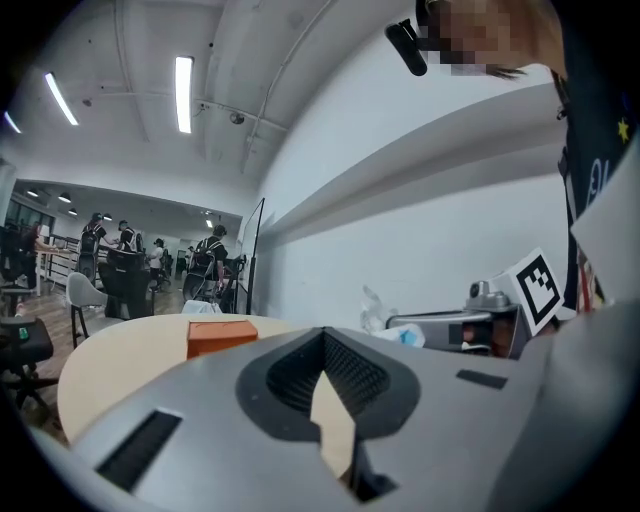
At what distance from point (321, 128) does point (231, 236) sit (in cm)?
546.8

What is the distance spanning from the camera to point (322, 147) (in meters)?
0.817

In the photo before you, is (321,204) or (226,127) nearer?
(321,204)

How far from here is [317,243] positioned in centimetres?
99.3

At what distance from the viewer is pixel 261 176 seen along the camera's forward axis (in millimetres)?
2951

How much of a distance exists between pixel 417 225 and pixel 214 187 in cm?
364.5

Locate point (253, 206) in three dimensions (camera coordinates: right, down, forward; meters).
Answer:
(-1.432, -1.059, 2.978)

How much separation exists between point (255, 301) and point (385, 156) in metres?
2.381

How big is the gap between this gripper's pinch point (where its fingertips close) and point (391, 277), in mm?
504

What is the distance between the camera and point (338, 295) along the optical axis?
76.0 centimetres

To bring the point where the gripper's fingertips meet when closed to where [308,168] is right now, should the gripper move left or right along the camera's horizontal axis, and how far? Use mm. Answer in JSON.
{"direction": "left", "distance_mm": 89}

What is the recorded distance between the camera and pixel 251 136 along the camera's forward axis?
73.25 inches

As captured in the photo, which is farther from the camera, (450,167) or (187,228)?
(187,228)

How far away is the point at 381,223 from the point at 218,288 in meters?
2.218

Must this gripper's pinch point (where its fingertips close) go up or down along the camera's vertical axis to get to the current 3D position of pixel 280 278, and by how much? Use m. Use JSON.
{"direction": "down", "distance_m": 0.170}

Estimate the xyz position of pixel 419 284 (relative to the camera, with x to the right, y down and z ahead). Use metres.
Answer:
(0.332, 0.096, 0.449)

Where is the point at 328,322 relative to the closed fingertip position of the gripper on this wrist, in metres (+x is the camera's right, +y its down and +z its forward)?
(0.035, 0.314, 0.678)

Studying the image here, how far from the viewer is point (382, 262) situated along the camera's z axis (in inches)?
22.94

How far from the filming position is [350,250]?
2.422 feet

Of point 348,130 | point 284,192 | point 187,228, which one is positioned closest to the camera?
point 348,130

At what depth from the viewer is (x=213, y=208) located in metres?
2.660

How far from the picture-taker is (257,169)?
286.3 centimetres

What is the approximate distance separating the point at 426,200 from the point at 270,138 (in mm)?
2618

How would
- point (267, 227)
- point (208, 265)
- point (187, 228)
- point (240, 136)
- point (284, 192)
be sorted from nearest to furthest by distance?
1. point (284, 192)
2. point (267, 227)
3. point (208, 265)
4. point (240, 136)
5. point (187, 228)

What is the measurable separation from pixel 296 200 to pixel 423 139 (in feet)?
2.624

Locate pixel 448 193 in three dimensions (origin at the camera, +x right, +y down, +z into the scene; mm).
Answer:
(426, -209, 392)

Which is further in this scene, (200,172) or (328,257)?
(200,172)
